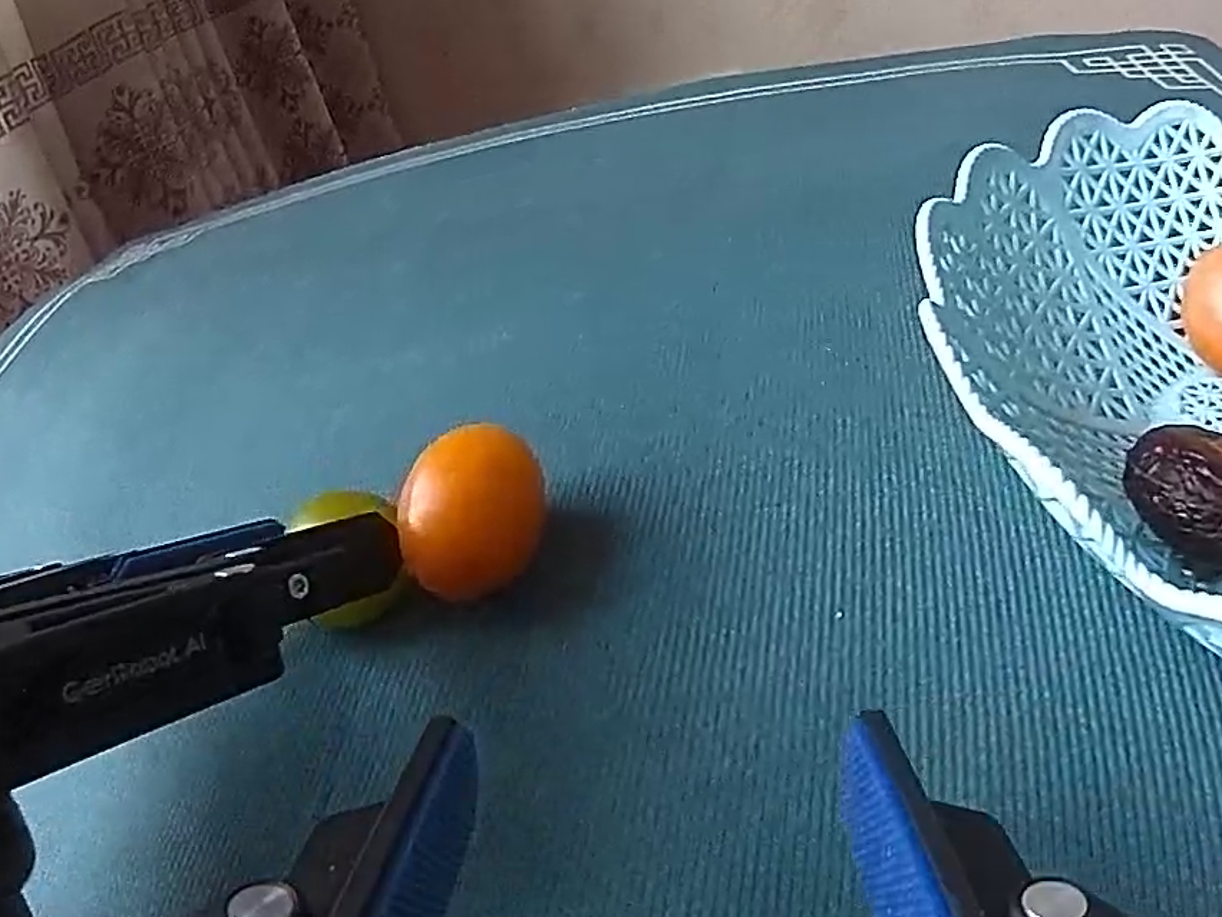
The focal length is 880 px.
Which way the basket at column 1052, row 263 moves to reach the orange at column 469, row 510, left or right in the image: left.
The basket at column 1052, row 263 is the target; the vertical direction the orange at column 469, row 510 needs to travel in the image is up.
